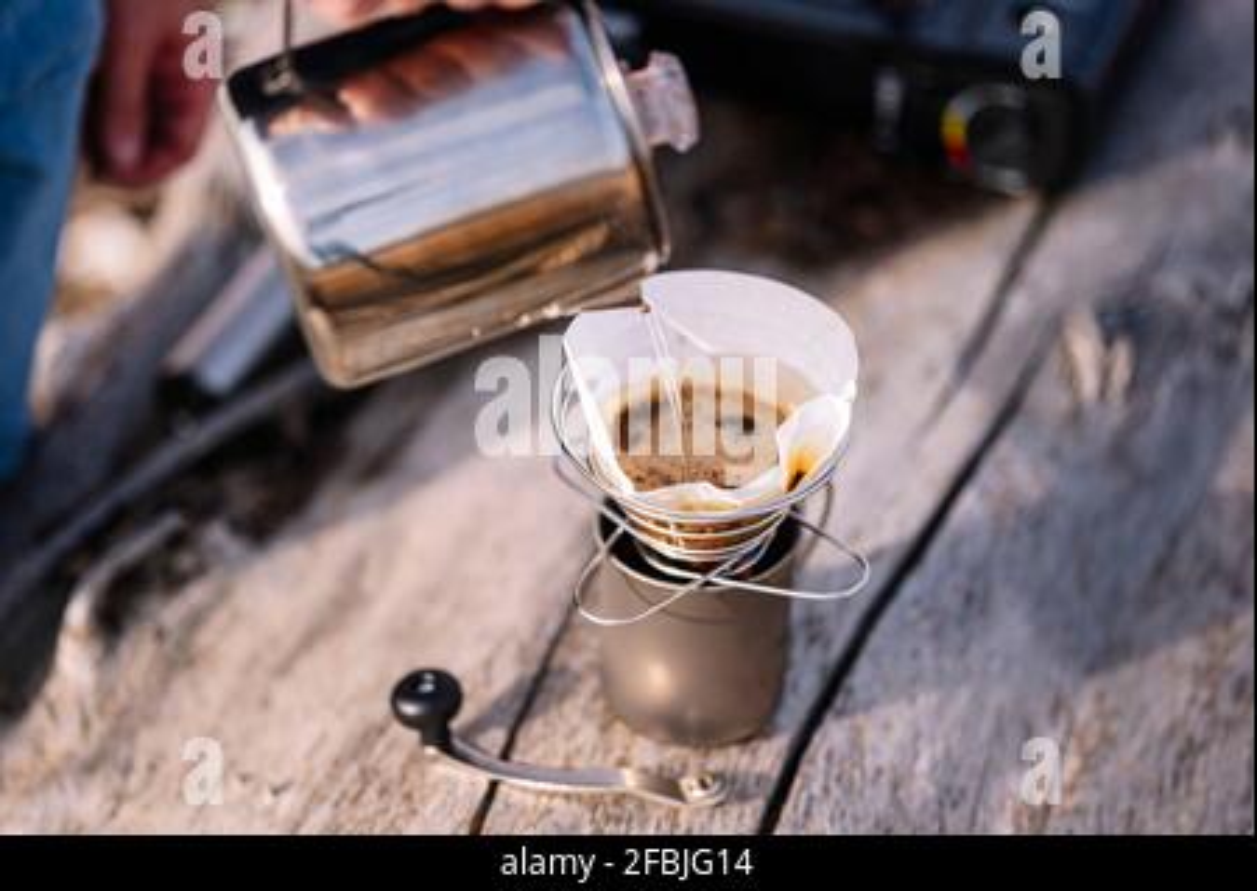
the white paper coffee filter located at (705, 339) span across: 4.3 in
the metal cup located at (694, 646) span across: 3.2 in
physical length of the curved wire handle located at (713, 573): 4.2 in
line length the curved wire handle located at (713, 573) to the white paper coffee filter located at (705, 339): 3.6 in
the white paper coffee filter located at (705, 339) depth from viewpoint: 35.8 in
